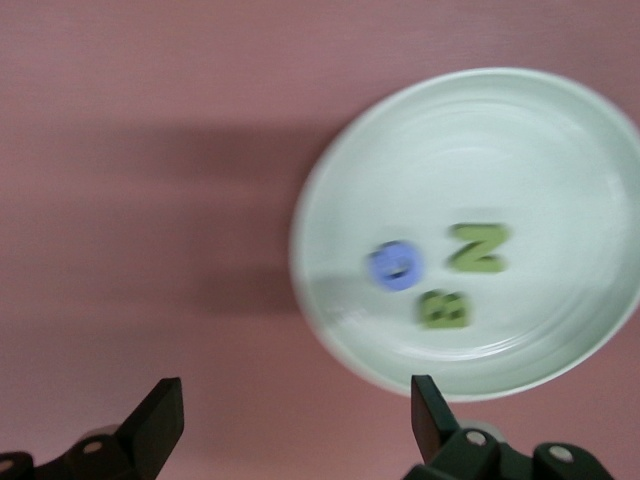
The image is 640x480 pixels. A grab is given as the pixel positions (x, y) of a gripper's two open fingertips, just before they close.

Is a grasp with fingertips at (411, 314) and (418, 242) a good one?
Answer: No

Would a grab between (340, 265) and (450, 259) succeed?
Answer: No

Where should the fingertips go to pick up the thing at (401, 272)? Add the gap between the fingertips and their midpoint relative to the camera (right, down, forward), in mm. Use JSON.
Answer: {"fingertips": [[368, 299], [426, 228]], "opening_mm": 59, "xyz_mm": [46, 15, 241]}

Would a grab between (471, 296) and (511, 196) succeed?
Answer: Yes

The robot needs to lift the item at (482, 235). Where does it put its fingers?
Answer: [[474, 298], [478, 188]]

